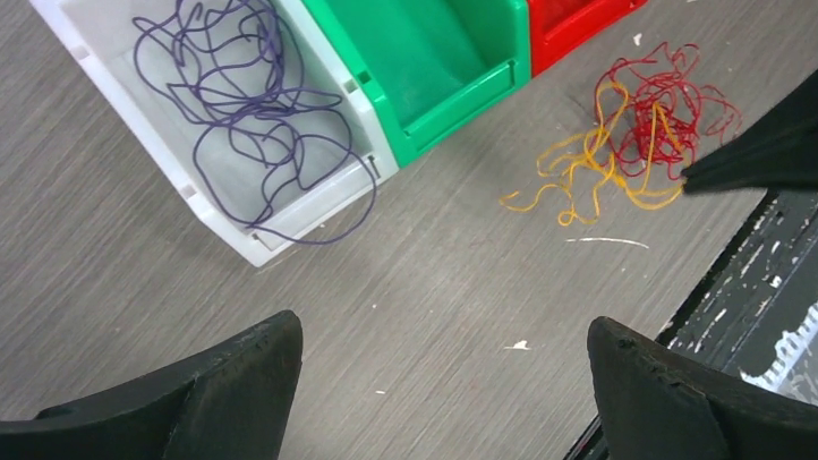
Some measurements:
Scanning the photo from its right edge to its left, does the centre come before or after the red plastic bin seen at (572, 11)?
after
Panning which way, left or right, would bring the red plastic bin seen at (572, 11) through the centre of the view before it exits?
right
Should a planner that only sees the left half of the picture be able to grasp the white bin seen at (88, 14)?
yes
